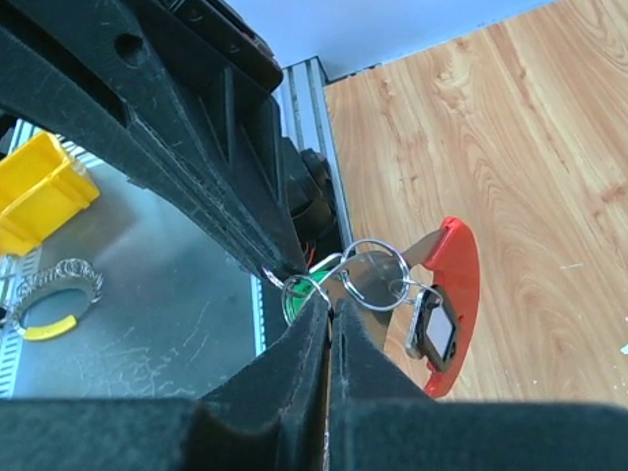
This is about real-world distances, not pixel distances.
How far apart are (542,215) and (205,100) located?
17.85 inches

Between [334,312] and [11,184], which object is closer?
[334,312]

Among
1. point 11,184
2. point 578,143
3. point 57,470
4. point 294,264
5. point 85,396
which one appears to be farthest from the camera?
point 11,184

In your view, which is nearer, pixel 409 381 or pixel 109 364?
pixel 409 381

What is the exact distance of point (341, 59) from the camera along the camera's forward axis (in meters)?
0.823

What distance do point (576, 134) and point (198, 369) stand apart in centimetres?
50.4

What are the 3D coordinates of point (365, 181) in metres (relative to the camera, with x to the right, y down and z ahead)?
(0.065, -0.067, 0.658)

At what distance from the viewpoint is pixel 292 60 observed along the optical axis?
82.1cm

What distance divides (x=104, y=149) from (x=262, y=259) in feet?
0.187

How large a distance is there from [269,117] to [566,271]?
41.1 centimetres

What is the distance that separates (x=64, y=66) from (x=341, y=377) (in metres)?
0.124

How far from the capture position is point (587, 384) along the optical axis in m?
0.445

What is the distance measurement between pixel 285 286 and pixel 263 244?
1.5cm

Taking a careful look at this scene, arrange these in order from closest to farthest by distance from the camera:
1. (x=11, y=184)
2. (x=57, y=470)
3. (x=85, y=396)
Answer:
(x=57, y=470) → (x=85, y=396) → (x=11, y=184)

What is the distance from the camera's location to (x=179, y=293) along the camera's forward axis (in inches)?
26.50

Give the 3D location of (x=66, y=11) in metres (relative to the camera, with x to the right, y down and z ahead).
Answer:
(-0.066, -0.060, 0.146)

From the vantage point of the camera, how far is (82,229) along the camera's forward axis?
2.638 ft

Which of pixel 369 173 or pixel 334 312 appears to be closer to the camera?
pixel 334 312

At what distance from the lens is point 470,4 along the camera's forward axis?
762 mm

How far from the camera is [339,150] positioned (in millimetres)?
702

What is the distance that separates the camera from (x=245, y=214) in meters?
0.159

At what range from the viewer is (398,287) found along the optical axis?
6.52 inches

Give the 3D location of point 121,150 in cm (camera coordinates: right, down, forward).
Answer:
(-5.7, -2.5, 16.2)
